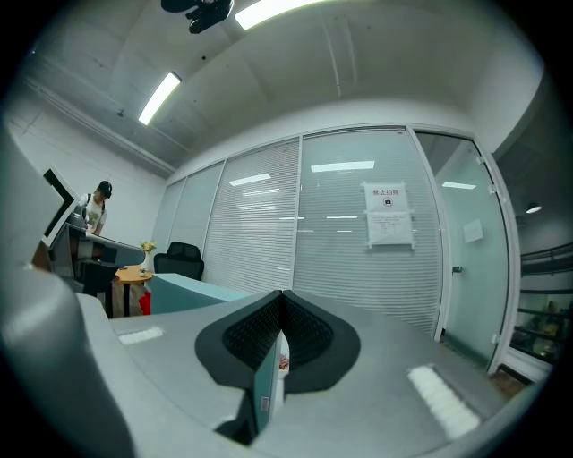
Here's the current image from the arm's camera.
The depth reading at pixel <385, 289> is 70cm.
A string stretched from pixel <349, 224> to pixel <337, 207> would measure 15cm.
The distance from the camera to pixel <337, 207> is 95cm.
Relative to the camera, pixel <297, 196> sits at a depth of 109cm.
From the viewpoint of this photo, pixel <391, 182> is 82cm away.
